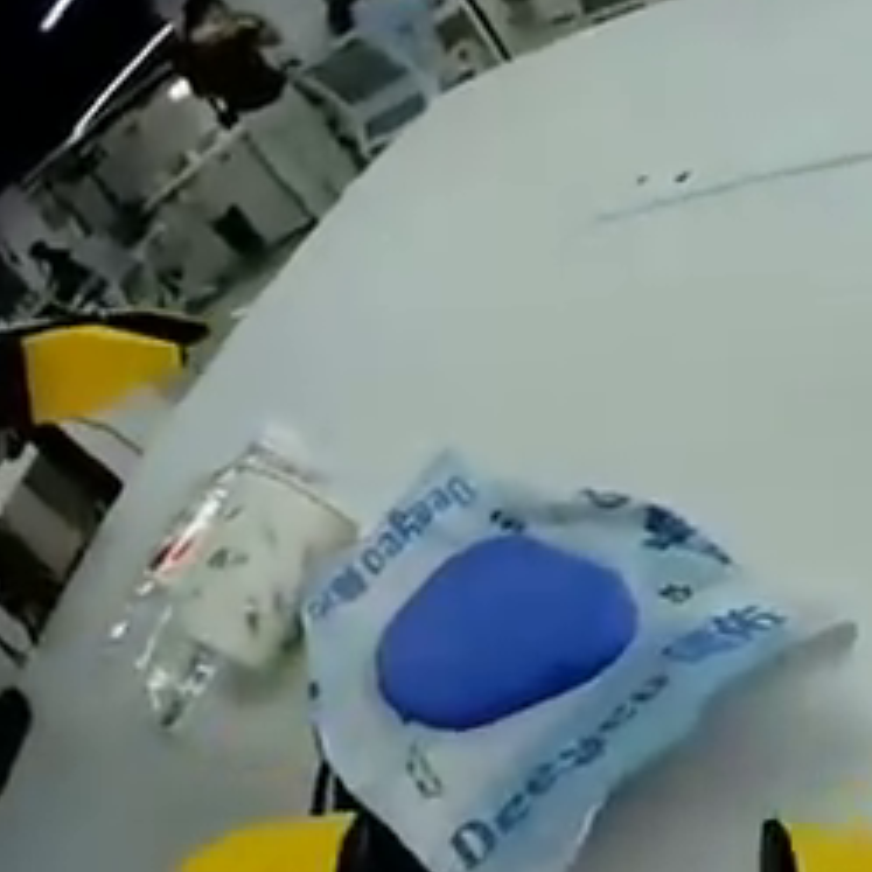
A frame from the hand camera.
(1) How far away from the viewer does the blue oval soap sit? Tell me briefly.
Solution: About 0.210 metres from the camera.
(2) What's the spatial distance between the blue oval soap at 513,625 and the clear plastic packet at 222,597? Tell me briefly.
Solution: They're about 0.151 metres apart.
